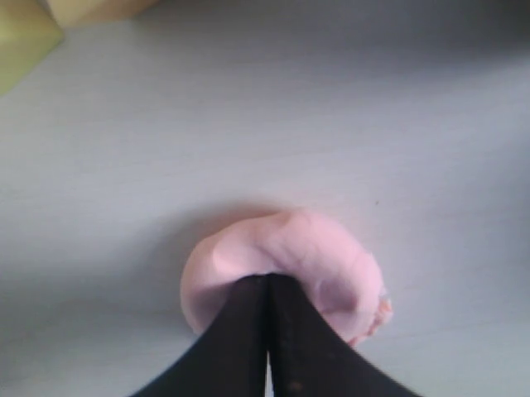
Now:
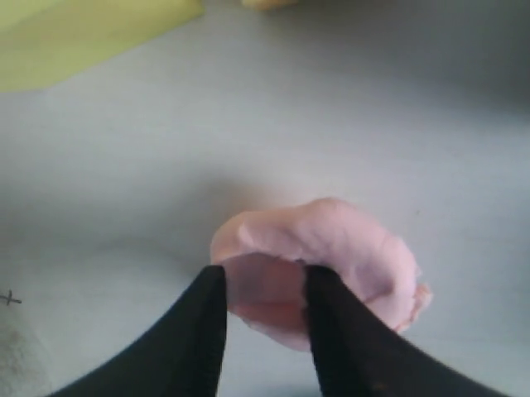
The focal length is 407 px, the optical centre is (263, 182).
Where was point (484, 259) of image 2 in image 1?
[473, 235]
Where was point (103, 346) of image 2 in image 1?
out of view
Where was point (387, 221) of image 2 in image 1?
[339, 218]
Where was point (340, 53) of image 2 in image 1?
[208, 13]
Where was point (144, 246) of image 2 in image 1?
[53, 316]
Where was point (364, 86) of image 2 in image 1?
[256, 51]
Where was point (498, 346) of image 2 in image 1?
[517, 331]
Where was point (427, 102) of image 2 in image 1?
[347, 51]
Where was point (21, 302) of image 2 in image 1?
out of view
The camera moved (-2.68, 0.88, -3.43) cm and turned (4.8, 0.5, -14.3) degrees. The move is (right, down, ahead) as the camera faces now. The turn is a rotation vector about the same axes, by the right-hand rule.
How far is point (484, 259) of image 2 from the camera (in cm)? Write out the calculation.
Same point in image 1: (473, 235)
Lens distortion: small
Without the rotation = (473, 235) rotated by (-4.8, -0.5, 14.3) degrees = (449, 320)
Parallax in y = 320 − 259 = 61 px
Pixels from centre = 320 − 182 = 138 px
Depth = (focal length × move down − pixels from centre × move ahead) / parallax = (407 × 0.88 − 138 × (-3.43)) / 61 = (358.16 − (-473.34)) / 61 = 831.5 / 61 = 13.6 cm
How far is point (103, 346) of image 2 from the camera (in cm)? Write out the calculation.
Same point in image 1: out of view, so can't triangulate
Depth by eye ≈ 16.5 cm
